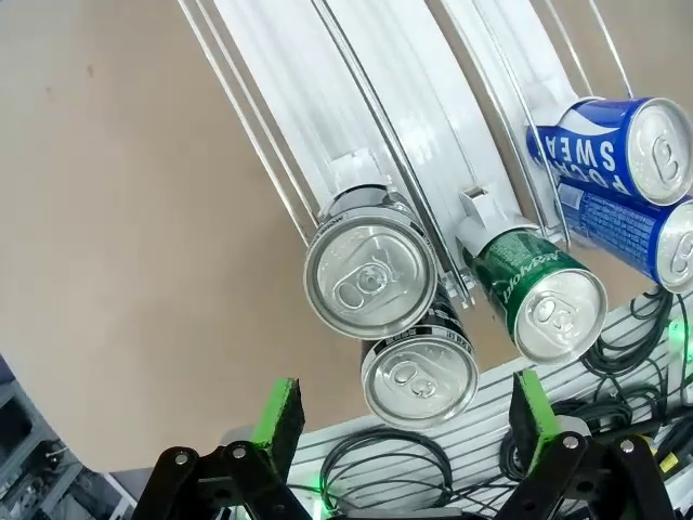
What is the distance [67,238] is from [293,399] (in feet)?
1.072

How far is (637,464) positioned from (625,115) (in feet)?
0.486

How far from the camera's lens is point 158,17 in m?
0.253

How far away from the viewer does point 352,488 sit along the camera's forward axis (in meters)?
0.571

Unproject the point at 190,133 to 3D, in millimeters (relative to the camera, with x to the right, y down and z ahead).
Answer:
(-122, -103, 284)

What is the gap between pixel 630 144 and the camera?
13.5 centimetres

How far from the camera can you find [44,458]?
1.475 metres

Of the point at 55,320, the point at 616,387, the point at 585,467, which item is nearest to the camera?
the point at 585,467

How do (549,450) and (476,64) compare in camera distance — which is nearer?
(549,450)

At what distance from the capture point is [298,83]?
26.1 centimetres

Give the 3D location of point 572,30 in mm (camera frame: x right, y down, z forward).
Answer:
(183, -186, 238)

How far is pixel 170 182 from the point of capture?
29.8 centimetres

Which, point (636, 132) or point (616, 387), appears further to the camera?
point (616, 387)

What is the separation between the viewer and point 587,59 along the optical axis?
24.3cm

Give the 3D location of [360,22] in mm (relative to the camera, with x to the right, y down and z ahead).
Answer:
(11, -172, 244)

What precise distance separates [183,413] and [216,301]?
15.0 centimetres

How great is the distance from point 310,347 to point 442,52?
26.2 cm

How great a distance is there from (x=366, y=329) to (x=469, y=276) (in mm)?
164

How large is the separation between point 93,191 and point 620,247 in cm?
40.8

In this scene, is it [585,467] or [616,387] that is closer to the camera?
[585,467]

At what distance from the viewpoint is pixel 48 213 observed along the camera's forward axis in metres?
0.315

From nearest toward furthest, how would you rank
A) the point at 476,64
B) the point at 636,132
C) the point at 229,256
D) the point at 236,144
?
the point at 636,132 < the point at 476,64 < the point at 236,144 < the point at 229,256

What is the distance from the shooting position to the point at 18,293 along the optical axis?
1.149 ft
